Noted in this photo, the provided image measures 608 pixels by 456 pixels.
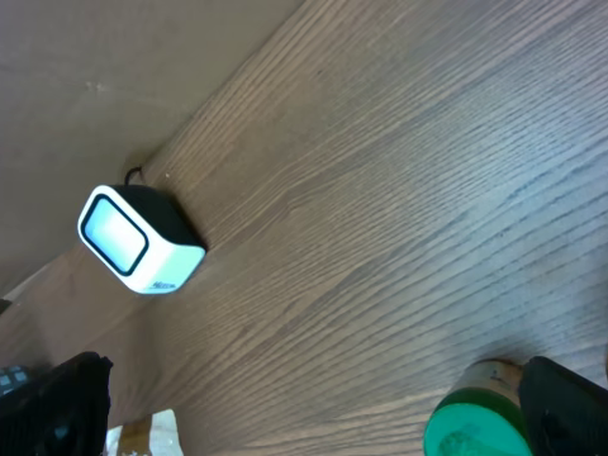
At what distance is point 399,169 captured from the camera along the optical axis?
346 mm

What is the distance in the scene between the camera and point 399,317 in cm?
35.1

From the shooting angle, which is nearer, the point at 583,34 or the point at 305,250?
the point at 583,34

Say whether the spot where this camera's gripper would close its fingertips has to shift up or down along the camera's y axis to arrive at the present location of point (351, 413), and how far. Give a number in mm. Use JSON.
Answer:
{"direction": "down", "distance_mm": 140}

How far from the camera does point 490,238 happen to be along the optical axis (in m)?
0.305

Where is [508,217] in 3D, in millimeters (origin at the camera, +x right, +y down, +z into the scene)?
(152, -8, 297)

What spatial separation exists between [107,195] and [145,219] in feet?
0.166

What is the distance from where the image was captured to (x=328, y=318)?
0.395 m

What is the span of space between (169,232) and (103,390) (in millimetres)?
381

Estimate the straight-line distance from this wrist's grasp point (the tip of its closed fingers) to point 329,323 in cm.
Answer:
30.6

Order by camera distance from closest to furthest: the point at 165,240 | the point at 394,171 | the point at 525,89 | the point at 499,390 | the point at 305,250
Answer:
the point at 499,390
the point at 525,89
the point at 394,171
the point at 305,250
the point at 165,240

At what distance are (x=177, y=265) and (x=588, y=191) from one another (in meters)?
0.402

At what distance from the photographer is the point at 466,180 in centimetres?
31.4

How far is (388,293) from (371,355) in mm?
60

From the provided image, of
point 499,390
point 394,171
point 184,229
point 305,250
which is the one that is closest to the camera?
point 499,390

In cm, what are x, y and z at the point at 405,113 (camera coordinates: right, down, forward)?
(8.6, -9.6, 34.0)

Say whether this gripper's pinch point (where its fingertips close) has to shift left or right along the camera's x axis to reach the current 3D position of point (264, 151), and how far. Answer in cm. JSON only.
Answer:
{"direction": "left", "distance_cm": 4.6}

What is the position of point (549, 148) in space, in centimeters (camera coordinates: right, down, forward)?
(17.3, -5.6, 28.0)

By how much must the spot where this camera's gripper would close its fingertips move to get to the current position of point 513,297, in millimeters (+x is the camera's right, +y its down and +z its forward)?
(151, 17, 202)

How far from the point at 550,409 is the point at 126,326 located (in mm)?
611

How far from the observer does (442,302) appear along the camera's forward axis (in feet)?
1.079

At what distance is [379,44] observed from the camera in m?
0.352

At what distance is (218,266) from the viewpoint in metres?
0.481

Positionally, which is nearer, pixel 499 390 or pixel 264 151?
pixel 499 390

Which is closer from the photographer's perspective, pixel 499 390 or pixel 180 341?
pixel 499 390

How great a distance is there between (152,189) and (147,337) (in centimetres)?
20.8

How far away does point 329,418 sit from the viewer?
399 millimetres
